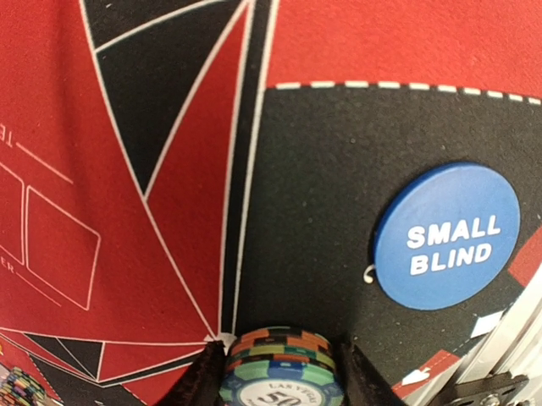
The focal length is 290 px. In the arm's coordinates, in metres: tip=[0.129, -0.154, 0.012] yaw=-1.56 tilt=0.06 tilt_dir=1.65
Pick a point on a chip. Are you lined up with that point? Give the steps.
Chip: pixel (258, 382)
Going straight down, the gripper lands at: (281, 356)
Offset right in the image ≈ -0.006 m
Offset up in the image ≈ 0.008 m, ignoring height (the point only appears below the landing spot because of the viewpoint)
Image right, in the arm's axes = (cos(yaw), sin(yaw)) = (cos(-1.56), sin(-1.56)) = (0.011, -1.000)
Image up, in the arm's axes = (-sin(yaw), cos(yaw)) = (1.000, 0.011)
Move = offset right × image right + offset up × image up = -0.006 × (0.011, -1.000) + 0.008 × (1.000, 0.011) = (0.008, 0.006) m
New position = tip + move = (0.129, -0.154) + (0.008, 0.006) = (0.137, -0.148) m
Length of the move = √(0.008² + 0.006²) = 0.010 m
Lined up (within 0.02 m)? 0.010 < 0.02, so yes
